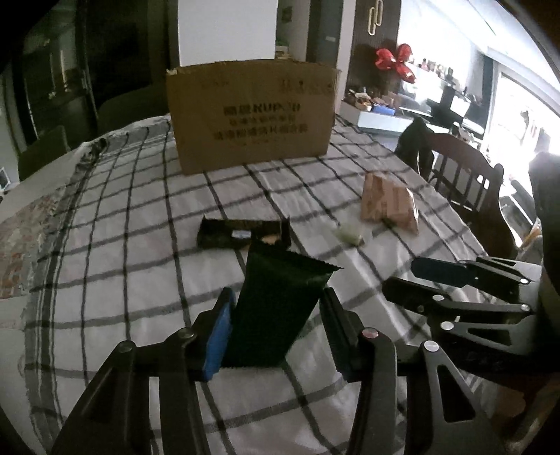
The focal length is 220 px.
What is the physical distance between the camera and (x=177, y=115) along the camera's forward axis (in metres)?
0.209

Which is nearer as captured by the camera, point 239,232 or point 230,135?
point 239,232

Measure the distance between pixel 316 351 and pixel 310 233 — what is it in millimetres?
118

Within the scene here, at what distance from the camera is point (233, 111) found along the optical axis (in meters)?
0.231

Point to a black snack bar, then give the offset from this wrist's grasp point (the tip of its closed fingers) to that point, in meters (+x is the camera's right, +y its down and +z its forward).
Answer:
[242, 235], offset (-0.033, -0.038, 0.070)

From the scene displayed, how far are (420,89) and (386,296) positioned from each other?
11.393 ft

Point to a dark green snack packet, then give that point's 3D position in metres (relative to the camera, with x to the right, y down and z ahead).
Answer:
(277,308), at (0.000, 0.039, 0.114)

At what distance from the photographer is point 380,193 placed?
9.05 inches

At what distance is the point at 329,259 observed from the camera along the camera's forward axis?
0.651 feet

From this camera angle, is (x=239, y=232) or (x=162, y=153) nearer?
(x=239, y=232)

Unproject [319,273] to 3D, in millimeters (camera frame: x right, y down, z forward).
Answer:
(25, 21, 125)

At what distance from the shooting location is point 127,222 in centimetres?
22.1

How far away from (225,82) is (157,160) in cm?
19.8

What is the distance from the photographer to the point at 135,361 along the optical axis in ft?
0.186

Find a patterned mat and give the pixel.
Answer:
[31,238]

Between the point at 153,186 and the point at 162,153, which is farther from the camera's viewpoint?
the point at 162,153

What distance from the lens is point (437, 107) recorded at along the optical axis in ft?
7.306

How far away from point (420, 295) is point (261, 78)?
0.270 meters

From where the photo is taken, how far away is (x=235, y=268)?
0.189 m

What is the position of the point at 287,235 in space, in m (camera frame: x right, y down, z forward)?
(0.009, -0.002, 0.205)
